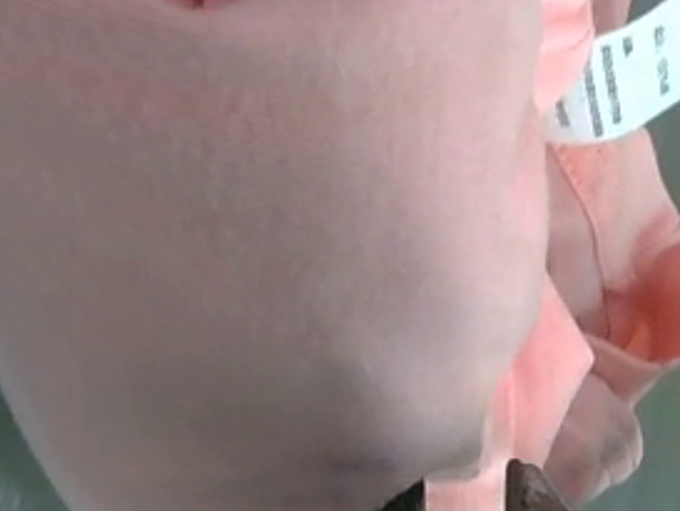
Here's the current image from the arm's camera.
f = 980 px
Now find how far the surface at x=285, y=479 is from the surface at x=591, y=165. About 14 centimeters.
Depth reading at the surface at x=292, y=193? About 10 centimeters.
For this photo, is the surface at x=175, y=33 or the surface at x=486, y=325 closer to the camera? The surface at x=175, y=33.
